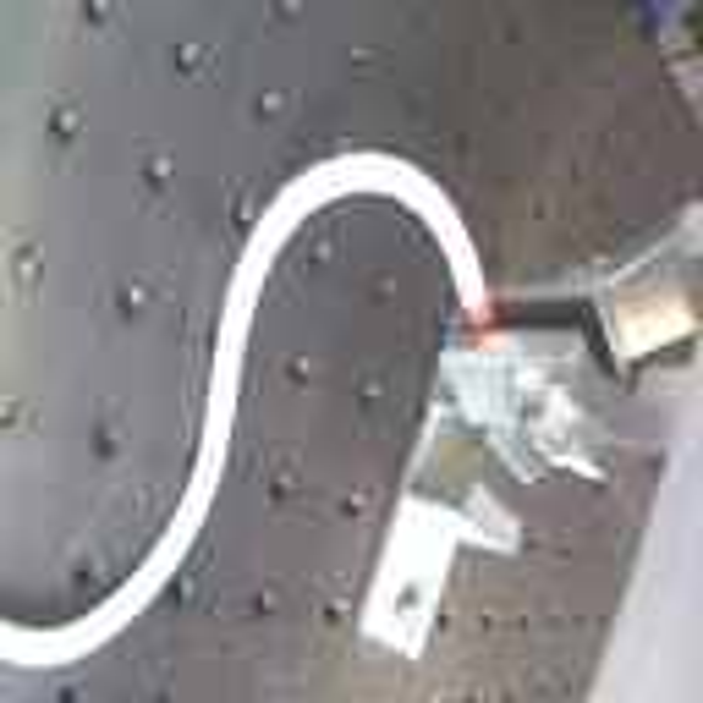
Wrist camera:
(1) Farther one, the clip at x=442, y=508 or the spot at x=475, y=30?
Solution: the spot at x=475, y=30
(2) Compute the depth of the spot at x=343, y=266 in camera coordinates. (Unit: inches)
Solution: 6.5 inches
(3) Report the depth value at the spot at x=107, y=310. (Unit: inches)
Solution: 4.9 inches
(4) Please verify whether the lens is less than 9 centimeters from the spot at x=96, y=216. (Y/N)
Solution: N
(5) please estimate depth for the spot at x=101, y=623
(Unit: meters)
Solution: 0.119 meters
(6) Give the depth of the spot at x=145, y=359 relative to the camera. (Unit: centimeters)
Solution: 13.1 centimeters
